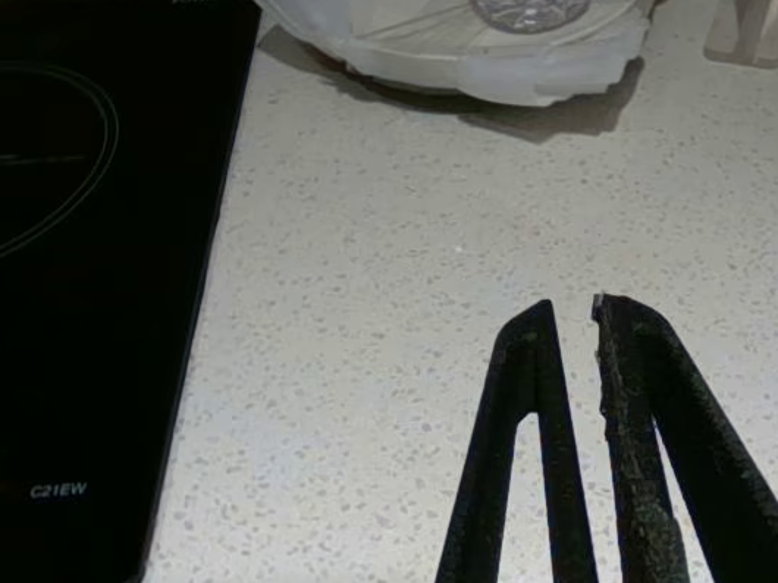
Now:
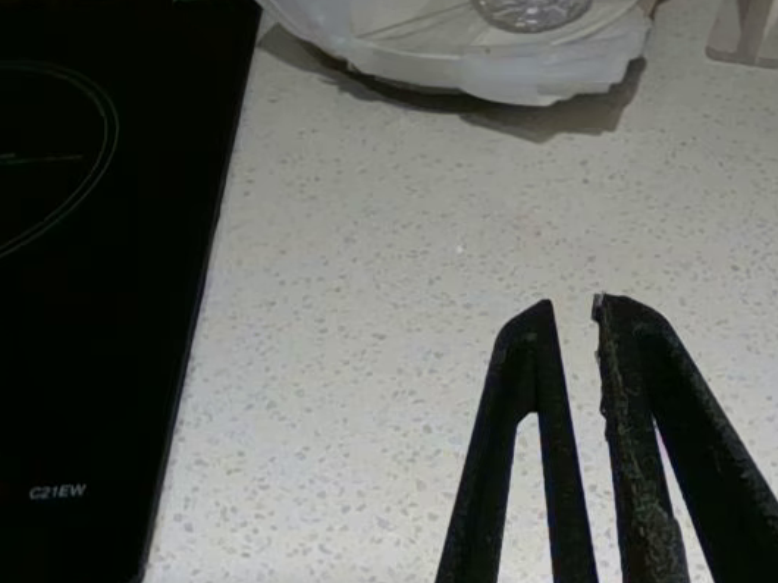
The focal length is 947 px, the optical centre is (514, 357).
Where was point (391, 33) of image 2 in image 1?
[389, 34]
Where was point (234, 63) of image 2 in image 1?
[233, 65]
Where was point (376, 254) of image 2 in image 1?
[375, 254]
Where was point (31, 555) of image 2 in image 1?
[32, 553]
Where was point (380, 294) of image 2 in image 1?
[380, 293]
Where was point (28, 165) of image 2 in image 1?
[29, 165]
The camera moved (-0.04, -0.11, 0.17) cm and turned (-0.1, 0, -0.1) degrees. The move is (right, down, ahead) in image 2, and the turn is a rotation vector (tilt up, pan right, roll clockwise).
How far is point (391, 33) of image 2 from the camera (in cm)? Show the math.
Same point in image 1: (389, 34)
Lens distortion: small
With the camera's turn undone = (389, 34) rotated by (0.1, 0, 0.1) degrees = (389, 32)
Shift in x = 389 − 391 = -2 px, too small to triangulate
Estimated depth ≈ 49.9 cm
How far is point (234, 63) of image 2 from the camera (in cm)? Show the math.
Same point in image 1: (233, 65)
Lens distortion: small
With the camera's turn undone = (233, 65) rotated by (0.1, 0, 0.1) degrees = (233, 63)
Shift in x = 233 − 234 = -1 px, too small to triangulate
Estimated depth ≈ 53.8 cm
